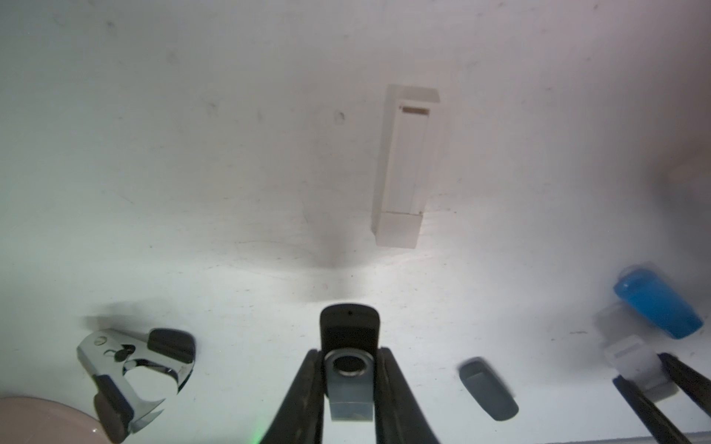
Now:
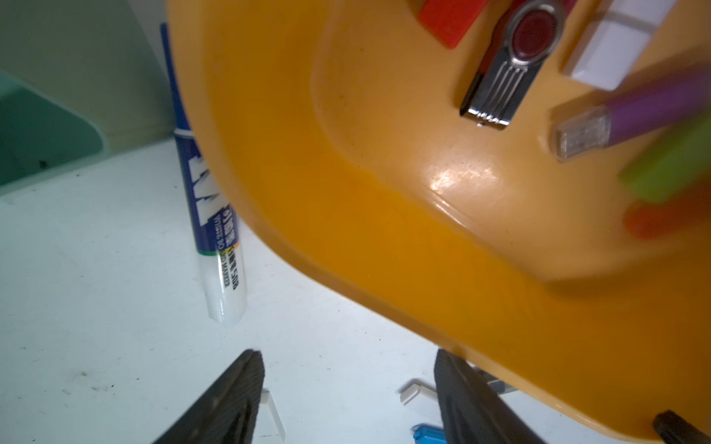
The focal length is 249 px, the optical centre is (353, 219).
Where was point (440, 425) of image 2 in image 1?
[667, 277]
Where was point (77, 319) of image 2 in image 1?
out of view
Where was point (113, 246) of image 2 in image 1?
out of view
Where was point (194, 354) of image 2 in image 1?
out of view
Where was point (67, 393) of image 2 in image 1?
out of view
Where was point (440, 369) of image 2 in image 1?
on the gripper
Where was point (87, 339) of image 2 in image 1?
out of view
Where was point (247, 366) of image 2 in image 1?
on the gripper
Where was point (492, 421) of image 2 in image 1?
on the gripper
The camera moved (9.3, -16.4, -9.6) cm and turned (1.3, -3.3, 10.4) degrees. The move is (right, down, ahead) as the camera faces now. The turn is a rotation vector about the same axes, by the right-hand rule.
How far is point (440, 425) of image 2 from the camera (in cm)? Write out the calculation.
In image 1: (667, 277)
Lens distortion: small, but non-square pixels can throw off triangulation
Estimated depth ≈ 21.1 cm
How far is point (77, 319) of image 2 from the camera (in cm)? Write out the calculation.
In image 1: out of view, so can't triangulate
Estimated depth ≈ 15.4 cm
